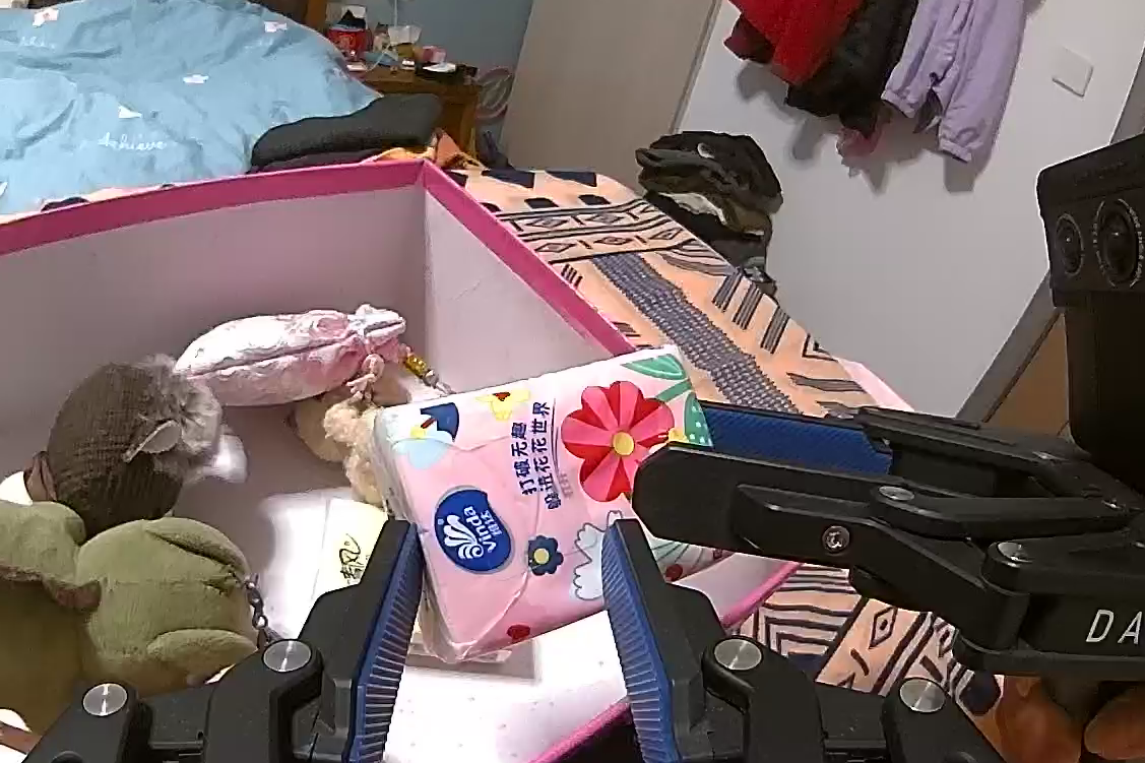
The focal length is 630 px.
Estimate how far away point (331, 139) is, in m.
0.696
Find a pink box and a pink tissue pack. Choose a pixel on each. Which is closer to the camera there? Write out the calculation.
Pink box: pixel (476, 219), depth ≈ 25.2 cm
Pink tissue pack: pixel (544, 497), depth ≈ 12.0 cm
Comparison: 12.0 < 25.2
Closer to the camera: pink tissue pack
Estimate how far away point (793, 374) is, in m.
0.413
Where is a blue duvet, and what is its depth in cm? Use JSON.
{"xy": [36, 111], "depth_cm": 67.5}
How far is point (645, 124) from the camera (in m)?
1.793
